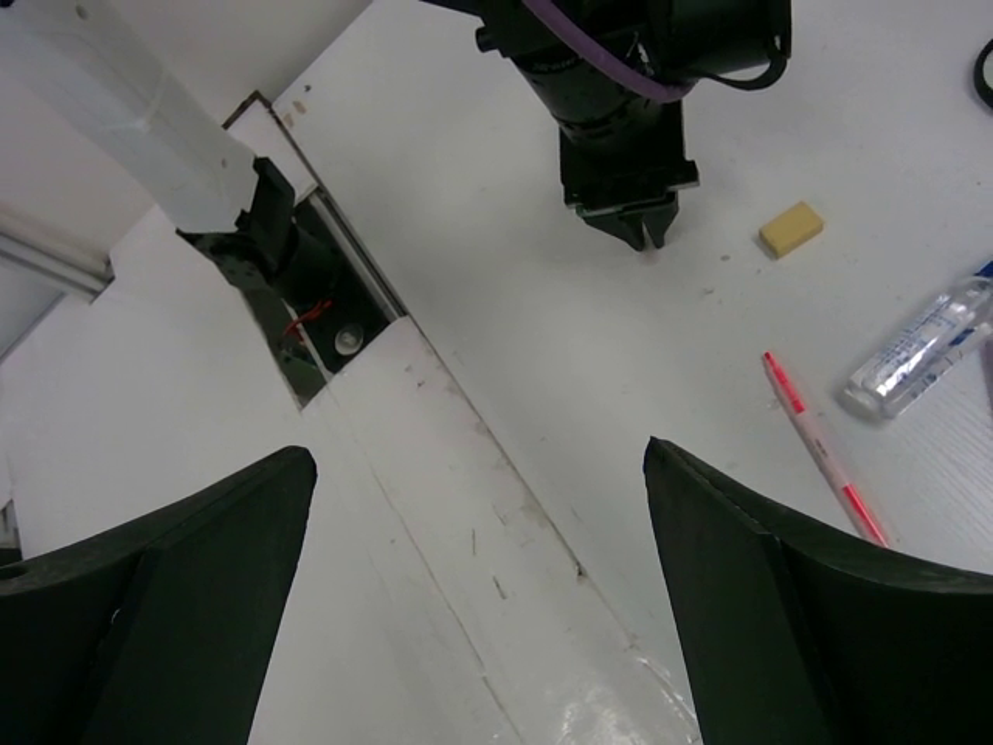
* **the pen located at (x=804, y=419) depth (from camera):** 36.5 cm
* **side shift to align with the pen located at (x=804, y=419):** Right 18.8 cm
